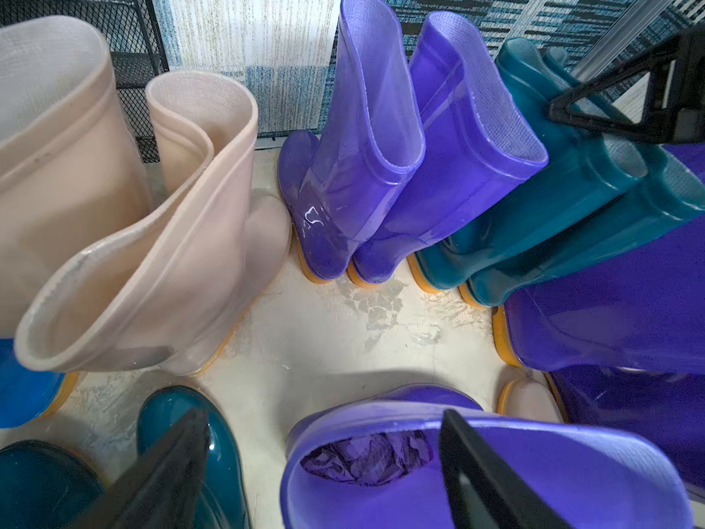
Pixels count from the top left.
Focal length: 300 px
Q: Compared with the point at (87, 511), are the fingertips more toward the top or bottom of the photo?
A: The fingertips are nearer the top of the photo than the point at (87, 511).
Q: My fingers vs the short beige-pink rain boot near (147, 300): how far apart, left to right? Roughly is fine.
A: For the fingers to line up with the short beige-pink rain boot near (147, 300), the hand should shift 3 in left.
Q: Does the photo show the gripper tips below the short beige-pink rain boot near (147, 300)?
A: Yes.
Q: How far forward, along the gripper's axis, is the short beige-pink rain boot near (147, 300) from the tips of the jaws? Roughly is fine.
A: Along the tool axis, the short beige-pink rain boot near (147, 300) sits beyond the tool tip by 2 in.
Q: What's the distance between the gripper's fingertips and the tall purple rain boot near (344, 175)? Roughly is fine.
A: Measured at the fingertips, my distance to the tall purple rain boot near (344, 175) is 7 in.
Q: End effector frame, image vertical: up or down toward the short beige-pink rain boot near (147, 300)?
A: In the wrist camera image, pointing straight at the short beige-pink rain boot near (147, 300) requires the gripper to move up.
